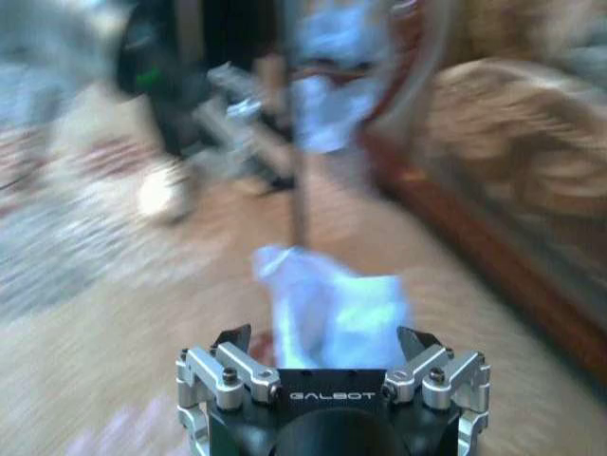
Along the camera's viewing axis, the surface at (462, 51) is 33.6 in out.
